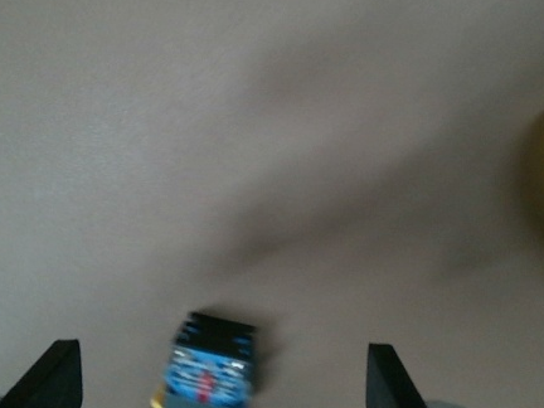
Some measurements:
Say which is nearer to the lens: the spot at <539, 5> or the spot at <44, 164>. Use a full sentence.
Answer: Measured from the camera, the closer of the spot at <539, 5> and the spot at <44, 164> is the spot at <539, 5>.
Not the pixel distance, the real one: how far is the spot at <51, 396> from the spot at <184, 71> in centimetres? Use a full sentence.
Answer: The distance of the spot at <51, 396> from the spot at <184, 71> is about 13.0 centimeters.
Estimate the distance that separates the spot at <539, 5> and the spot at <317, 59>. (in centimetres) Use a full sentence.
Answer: The real-world distance between the spot at <539, 5> and the spot at <317, 59> is approximately 8.5 centimeters.
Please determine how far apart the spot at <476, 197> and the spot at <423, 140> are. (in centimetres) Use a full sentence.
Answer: distance from the spot at <476, 197> to the spot at <423, 140> is roughly 3.2 centimeters
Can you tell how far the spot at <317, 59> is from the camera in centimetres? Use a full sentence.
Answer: The z-distance from the camera to the spot at <317, 59> is 19.4 centimeters.
